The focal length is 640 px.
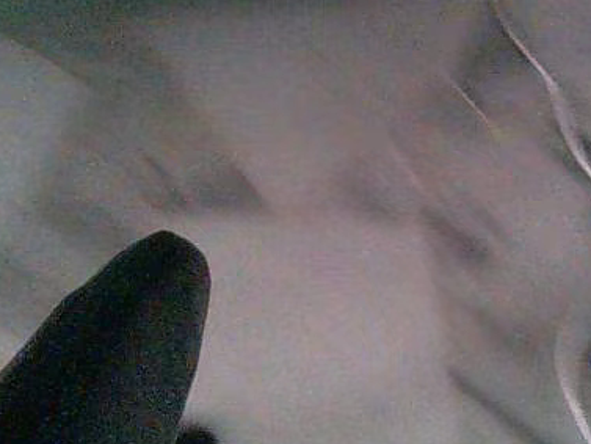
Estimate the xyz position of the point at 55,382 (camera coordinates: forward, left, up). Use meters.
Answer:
(0.068, 0.024, -0.016)

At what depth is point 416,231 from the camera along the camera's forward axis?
69.5cm

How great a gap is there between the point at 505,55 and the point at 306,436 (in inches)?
19.22

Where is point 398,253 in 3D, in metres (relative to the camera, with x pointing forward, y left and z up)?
(0.692, -0.114, -0.035)

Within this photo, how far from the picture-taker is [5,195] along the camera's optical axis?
65.4 centimetres

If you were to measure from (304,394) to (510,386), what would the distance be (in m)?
0.23

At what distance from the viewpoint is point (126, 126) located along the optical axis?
2.187 ft

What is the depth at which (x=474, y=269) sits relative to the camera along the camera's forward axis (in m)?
0.70

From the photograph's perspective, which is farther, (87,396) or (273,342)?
(273,342)

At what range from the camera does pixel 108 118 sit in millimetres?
665

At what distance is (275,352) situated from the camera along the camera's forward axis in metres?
0.67

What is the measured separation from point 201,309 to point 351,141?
1.967 feet

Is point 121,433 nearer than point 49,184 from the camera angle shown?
Yes

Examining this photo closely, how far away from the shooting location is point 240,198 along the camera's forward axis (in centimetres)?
67.7

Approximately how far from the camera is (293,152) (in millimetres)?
685

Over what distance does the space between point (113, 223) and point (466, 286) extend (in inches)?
15.05

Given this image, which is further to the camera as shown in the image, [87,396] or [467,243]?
[467,243]

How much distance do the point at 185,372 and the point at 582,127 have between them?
0.75 metres

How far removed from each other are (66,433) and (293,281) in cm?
61.7

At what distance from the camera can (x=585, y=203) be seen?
730mm

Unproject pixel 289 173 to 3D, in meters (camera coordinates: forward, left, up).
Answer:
(0.683, 0.006, 0.052)
